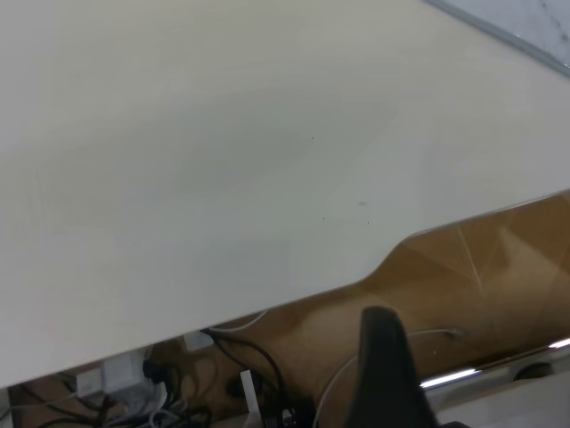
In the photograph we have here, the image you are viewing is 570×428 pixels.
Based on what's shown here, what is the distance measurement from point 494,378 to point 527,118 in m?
0.839

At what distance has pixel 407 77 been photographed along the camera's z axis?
47.3 cm

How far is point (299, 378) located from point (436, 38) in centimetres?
89.5

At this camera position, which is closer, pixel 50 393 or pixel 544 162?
pixel 544 162

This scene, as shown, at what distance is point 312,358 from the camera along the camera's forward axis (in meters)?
1.217

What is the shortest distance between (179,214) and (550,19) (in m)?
0.359

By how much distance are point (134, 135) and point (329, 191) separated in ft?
0.570

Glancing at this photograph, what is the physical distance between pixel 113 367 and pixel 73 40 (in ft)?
2.452

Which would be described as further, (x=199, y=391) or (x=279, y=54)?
(x=199, y=391)

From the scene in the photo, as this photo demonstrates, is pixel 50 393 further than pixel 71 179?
Yes

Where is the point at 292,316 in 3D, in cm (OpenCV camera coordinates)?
(0.3, 21.7, 123.8)

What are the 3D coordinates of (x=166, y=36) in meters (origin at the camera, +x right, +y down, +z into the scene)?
(-0.110, -0.163, 0.486)

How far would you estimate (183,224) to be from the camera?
45.0 cm

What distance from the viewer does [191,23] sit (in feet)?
1.600

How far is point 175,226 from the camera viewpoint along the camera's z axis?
450mm

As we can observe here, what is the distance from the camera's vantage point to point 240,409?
1179mm

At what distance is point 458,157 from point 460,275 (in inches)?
33.53

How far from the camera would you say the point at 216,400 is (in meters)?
1.182

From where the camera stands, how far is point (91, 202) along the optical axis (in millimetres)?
456

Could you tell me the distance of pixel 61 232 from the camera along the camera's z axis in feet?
1.480

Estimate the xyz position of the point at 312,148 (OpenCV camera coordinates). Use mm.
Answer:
(18, -61, 462)
